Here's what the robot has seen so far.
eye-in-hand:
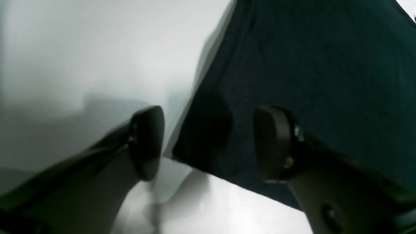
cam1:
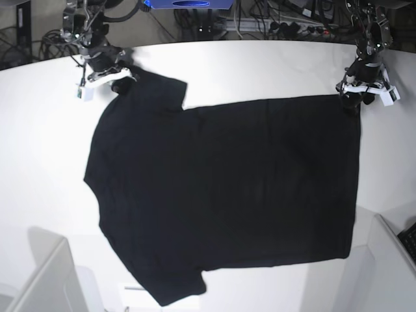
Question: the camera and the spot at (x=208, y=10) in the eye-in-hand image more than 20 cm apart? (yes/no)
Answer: No

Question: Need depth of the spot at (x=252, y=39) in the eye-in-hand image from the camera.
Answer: Its depth is about 15.8 cm.

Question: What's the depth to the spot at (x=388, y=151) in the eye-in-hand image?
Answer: About 17.8 cm from the camera.

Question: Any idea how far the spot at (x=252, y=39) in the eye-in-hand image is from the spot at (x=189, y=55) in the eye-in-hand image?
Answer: Best guess: 6.2 cm.

